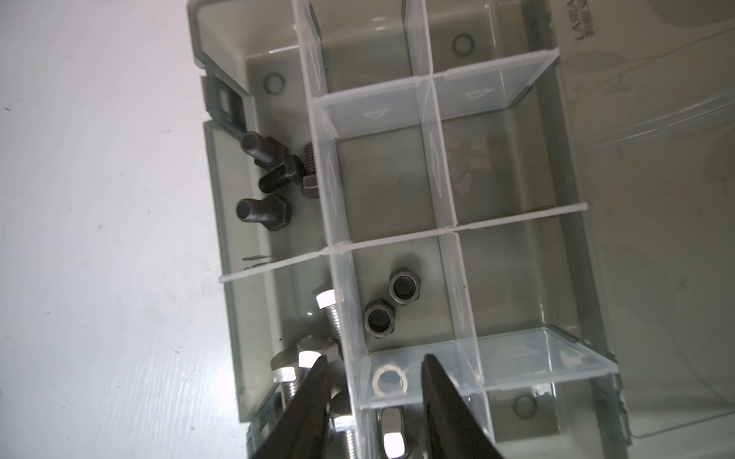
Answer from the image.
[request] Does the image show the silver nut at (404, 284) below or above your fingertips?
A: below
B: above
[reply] B
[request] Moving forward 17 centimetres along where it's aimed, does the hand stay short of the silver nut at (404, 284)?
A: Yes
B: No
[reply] B
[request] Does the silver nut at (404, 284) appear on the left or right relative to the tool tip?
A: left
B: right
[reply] B
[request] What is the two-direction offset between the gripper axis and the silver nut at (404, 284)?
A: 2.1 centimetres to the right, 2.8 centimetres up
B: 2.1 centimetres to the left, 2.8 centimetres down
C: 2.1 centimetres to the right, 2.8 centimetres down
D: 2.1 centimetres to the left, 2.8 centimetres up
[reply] C
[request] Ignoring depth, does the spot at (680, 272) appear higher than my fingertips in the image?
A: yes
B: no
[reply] A
